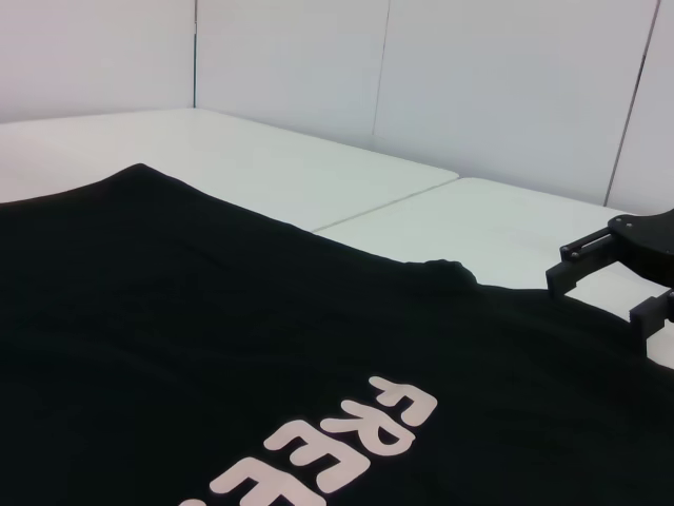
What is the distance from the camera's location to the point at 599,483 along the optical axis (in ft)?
1.103

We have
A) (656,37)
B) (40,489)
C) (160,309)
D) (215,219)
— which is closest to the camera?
(40,489)

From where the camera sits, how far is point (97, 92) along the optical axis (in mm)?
1049

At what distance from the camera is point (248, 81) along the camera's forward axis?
1.112 meters

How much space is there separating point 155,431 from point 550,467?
211 mm

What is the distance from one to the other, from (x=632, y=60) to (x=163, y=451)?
73.5 cm

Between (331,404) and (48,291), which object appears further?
(48,291)

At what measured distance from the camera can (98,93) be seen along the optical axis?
105.1 centimetres

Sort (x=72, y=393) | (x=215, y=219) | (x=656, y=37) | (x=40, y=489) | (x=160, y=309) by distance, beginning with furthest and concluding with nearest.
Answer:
1. (x=656, y=37)
2. (x=215, y=219)
3. (x=160, y=309)
4. (x=72, y=393)
5. (x=40, y=489)

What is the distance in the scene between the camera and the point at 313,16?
1.016 meters

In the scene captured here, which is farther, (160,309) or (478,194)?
(478,194)

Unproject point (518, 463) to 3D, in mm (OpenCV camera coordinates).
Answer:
(101, 111, 346)

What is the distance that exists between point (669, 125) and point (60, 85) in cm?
86.6

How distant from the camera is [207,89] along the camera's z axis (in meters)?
1.155

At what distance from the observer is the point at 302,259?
1.870 ft

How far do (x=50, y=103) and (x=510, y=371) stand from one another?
858 mm

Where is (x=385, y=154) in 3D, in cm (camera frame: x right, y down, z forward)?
(8.9, -16.2, 101.6)

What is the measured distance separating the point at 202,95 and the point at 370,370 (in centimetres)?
87.2

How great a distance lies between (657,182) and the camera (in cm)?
81.7

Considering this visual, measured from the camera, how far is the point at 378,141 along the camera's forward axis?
3.341 ft

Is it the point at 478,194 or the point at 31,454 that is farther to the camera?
the point at 478,194

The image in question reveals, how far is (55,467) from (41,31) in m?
0.831

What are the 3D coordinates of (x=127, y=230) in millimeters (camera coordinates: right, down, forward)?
(-185, -24, 591)
